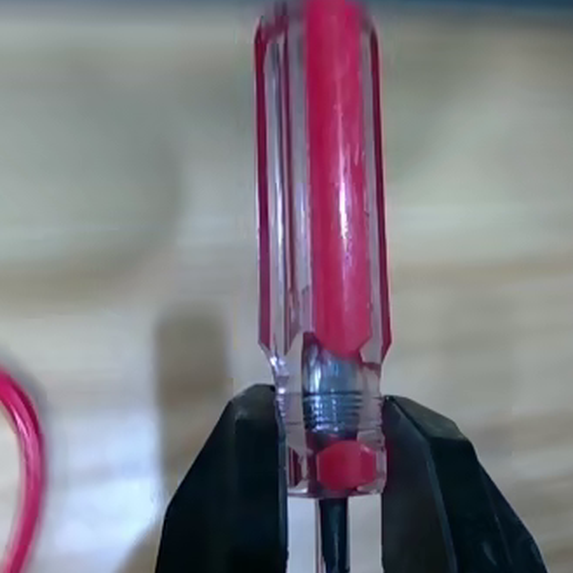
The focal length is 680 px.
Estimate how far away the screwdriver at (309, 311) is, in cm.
12.3
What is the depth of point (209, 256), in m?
0.238
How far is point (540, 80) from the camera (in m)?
0.293
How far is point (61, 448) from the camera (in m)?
0.208
